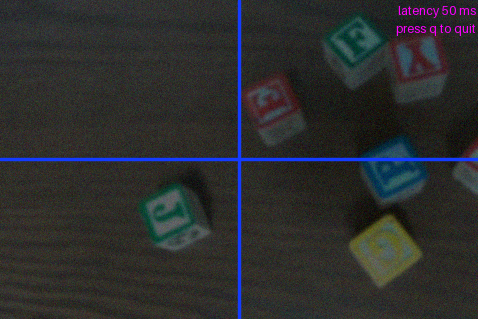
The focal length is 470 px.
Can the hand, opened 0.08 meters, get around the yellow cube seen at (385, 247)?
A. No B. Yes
B
